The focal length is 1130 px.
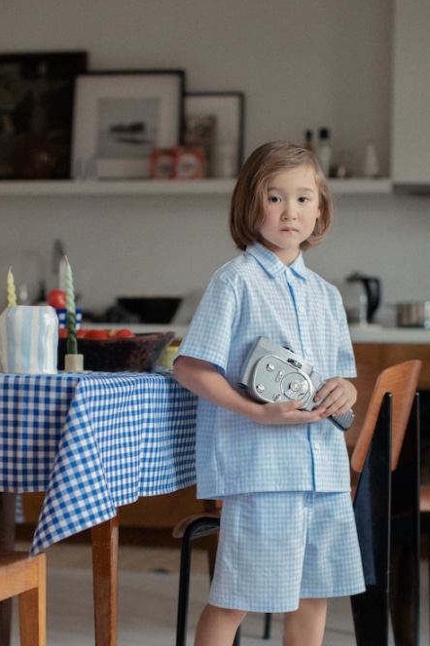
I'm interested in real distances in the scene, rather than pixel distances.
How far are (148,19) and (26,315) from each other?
3386 millimetres

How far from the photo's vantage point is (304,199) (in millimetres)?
2027

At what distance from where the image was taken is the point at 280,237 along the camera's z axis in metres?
2.02

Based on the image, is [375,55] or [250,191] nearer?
[250,191]

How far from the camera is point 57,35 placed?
16.7 ft

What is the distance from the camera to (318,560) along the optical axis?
2.02 meters

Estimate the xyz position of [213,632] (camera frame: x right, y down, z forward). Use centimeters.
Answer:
(0, 55, 198)

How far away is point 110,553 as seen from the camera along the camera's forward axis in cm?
187

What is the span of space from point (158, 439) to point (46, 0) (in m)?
3.58

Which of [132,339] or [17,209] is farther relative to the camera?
[17,209]

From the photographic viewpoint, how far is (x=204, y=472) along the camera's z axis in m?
1.96

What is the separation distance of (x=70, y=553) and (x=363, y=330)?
140 centimetres

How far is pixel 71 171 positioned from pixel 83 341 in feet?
9.27

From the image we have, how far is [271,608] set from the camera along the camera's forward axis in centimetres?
190

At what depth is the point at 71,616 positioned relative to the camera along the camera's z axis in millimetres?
3135

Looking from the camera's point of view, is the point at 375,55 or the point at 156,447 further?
the point at 375,55

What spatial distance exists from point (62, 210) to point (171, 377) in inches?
122

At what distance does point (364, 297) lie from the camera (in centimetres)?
463

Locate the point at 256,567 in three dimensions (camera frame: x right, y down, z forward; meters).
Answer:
(0.07, 0.42, 1.93)

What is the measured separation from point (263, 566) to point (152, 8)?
360cm

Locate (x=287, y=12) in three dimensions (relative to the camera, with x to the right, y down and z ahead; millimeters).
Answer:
(307, -1320, 4975)
